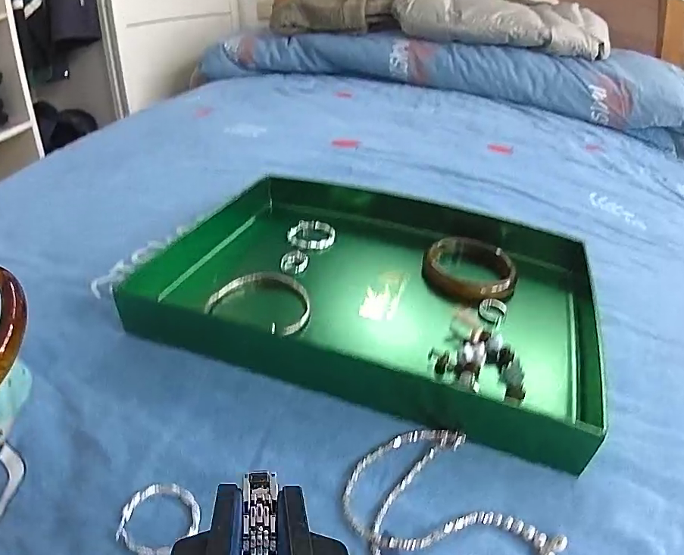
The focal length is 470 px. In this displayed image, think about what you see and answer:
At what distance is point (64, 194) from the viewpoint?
0.55 meters

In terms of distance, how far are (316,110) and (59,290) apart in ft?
2.15

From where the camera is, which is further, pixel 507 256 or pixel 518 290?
pixel 507 256

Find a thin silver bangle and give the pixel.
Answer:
(260, 304)

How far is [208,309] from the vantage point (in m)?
0.31

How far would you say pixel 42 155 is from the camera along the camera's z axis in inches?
47.96

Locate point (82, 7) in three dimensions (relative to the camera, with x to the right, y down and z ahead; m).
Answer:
(-0.756, -0.930, 1.160)

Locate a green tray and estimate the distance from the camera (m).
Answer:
[173,315], 0.266 m

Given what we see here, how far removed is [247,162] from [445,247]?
0.32 m

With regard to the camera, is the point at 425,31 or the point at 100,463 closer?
the point at 100,463

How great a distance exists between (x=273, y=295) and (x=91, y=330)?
13.4 centimetres

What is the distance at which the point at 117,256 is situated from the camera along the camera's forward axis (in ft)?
1.26

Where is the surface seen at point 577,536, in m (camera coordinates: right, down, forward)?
(0.120, 0.114, 0.180)

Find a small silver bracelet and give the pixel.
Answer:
(157,519)

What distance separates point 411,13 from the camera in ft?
3.73

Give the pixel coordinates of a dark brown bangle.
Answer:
(468, 269)

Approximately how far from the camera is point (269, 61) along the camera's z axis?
1314mm

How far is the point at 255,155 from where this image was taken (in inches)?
24.09

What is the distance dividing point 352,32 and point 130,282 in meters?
1.22

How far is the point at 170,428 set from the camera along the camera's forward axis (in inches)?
8.97

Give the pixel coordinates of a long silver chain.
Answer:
[445,527]

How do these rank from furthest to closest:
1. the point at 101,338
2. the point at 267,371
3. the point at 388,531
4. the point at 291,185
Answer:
the point at 291,185
the point at 101,338
the point at 267,371
the point at 388,531
